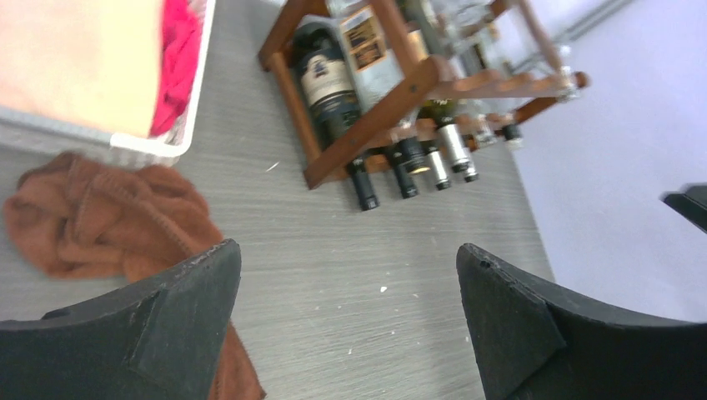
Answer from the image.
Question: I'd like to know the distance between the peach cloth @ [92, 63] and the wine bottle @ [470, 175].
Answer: 61.4 centimetres

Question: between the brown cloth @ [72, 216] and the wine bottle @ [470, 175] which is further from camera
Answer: the wine bottle

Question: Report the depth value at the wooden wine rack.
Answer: 33.3 centimetres

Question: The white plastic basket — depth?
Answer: 31.0 centimetres

